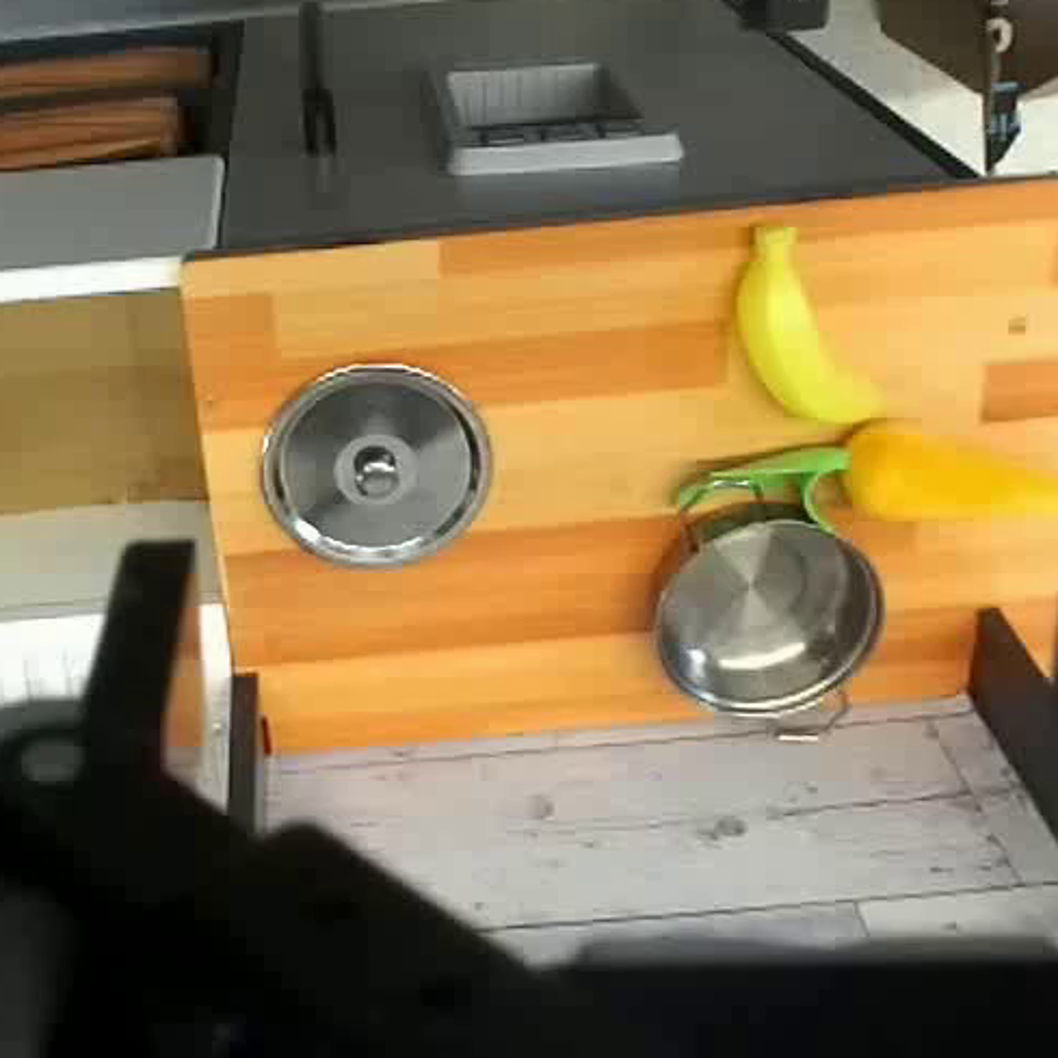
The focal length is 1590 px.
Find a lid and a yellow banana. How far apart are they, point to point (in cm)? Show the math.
Lid: pixel (373, 442), depth ≈ 67.6 cm
Yellow banana: pixel (825, 392), depth ≈ 64.7 cm
Offset in the image plane ≈ 18.5 cm
Depth offset = 67.6 - 64.7 = 2.9 cm
Total distance = √(offset in the image plane² + depth offset²) = √(18.5² + 2.9²) = 18.7 cm
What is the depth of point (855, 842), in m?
0.674
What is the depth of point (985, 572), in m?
0.712
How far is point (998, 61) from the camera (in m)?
0.957
